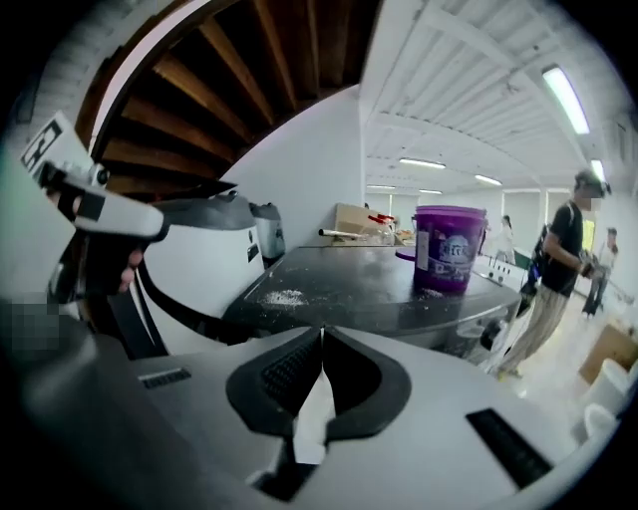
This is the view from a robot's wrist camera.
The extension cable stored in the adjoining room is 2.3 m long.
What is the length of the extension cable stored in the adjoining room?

It is 2.3 m.

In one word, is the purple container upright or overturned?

Upright

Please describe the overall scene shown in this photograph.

The photograph shows a bright indoor workspace through a wide-angle lens, with a dark gripper in the foreground and a purple bucket on a dark tabletop. A staircase rises at the upper left, and a hand holds a grey and black device at the left edge. Several people stand on the right and in the background beneath ceiling lights.

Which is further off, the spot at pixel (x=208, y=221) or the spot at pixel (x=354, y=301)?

The spot at pixel (x=208, y=221).

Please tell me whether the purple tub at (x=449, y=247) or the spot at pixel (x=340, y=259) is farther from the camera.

The spot at pixel (x=340, y=259).

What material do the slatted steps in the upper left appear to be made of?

They appear to be made of wood.

